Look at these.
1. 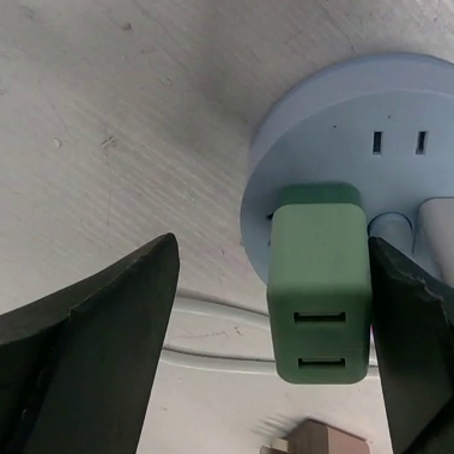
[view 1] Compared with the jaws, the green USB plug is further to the right in the image.
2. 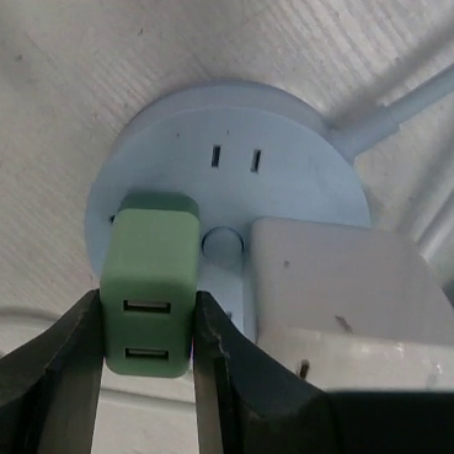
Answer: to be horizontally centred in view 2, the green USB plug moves right.
